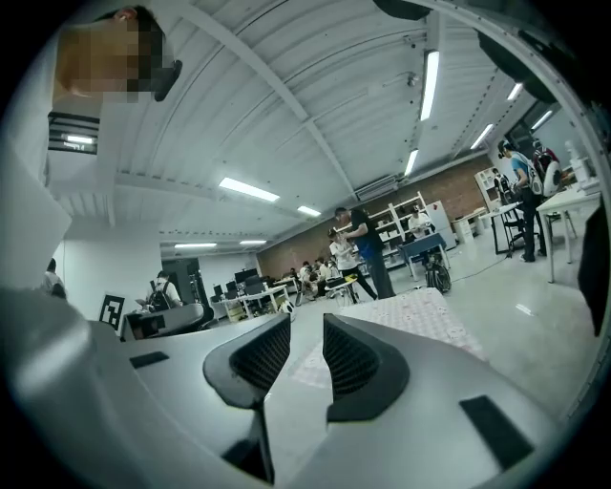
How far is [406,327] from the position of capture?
0.51m

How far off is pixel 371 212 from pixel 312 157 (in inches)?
119.45

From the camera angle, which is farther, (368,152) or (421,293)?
(368,152)

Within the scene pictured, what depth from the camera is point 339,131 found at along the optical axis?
2015 millimetres

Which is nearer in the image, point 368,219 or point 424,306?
point 424,306

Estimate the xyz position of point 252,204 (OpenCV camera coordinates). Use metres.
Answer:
(-1.266, -0.983, 3.274)

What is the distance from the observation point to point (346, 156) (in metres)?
2.69

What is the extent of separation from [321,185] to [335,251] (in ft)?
6.65

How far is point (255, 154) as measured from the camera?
6.651ft

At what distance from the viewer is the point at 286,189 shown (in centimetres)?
336.2

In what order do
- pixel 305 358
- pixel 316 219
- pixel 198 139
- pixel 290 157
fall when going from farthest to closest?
1. pixel 316 219
2. pixel 290 157
3. pixel 198 139
4. pixel 305 358

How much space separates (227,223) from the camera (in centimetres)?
391.4

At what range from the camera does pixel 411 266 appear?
250.8 centimetres

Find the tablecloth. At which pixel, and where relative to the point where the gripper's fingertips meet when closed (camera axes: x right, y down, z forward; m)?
(420, 320), offset (0.518, 0.279, 0.390)

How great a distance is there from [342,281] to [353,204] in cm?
375.2

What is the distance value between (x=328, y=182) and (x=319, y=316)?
125.74 inches

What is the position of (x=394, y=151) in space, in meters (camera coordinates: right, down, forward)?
(2.146, -2.269, 2.767)

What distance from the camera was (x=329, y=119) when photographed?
1.75 m
